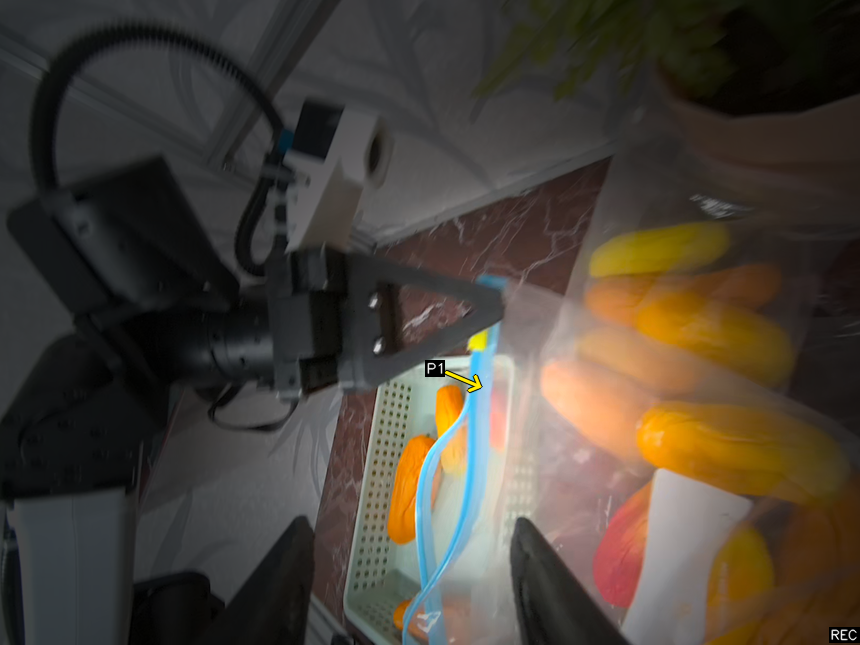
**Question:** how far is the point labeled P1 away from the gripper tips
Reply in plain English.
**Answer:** About 9.7 cm.

